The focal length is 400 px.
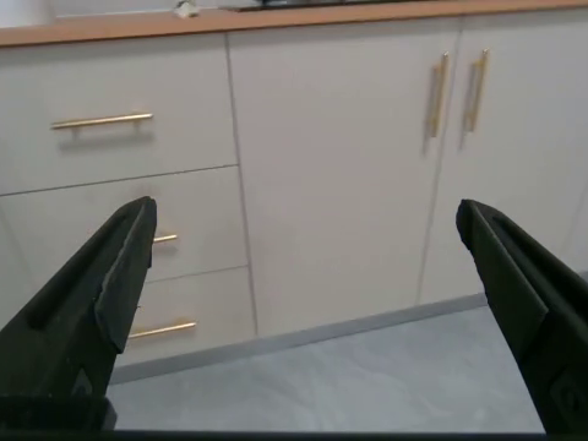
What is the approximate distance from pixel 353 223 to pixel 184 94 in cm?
46.3

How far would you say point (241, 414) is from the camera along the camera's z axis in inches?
36.09

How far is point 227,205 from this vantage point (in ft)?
2.616

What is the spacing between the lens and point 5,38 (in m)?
0.543

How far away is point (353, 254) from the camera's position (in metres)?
0.970

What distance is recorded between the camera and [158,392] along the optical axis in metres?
0.939

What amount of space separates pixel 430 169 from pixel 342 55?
1.108 ft

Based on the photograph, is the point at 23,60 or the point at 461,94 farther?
the point at 461,94

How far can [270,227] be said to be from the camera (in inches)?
33.74

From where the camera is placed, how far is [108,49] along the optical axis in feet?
1.961

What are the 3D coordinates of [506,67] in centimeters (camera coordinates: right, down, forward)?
(42.5, -30.6, 81.0)

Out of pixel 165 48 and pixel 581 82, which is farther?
pixel 581 82

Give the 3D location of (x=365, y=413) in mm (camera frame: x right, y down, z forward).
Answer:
(166, 450, 937)

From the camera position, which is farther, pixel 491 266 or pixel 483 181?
pixel 483 181

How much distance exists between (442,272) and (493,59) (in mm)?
549

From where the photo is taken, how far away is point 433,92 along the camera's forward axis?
0.801 meters

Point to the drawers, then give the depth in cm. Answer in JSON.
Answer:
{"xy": [97, 123], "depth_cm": 63.2}

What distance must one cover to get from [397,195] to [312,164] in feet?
0.748
